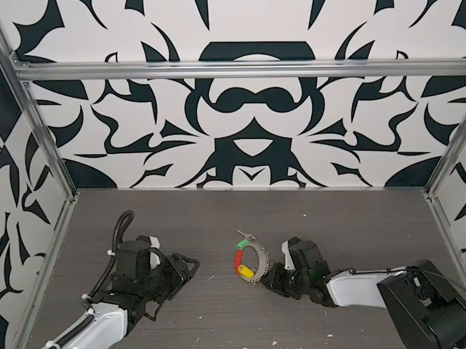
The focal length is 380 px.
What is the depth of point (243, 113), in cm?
106.3
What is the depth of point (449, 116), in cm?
107.4
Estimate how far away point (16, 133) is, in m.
0.97
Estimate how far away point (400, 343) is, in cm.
73.5
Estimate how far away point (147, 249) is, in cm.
70.7
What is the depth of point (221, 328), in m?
0.94
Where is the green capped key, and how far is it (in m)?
(241, 244), 1.093 m
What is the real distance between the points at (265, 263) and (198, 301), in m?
0.21
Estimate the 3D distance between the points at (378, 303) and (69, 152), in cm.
97.4
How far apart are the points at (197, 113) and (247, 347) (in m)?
0.64
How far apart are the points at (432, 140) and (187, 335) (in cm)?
90.2
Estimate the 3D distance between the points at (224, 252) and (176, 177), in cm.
32.1
